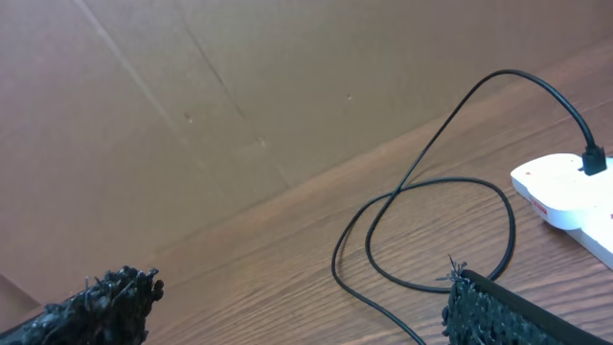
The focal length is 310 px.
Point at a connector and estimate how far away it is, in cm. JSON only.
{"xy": [595, 158], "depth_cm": 24.9}
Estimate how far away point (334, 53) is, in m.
0.544
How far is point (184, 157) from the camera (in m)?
0.650
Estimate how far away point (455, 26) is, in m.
0.515
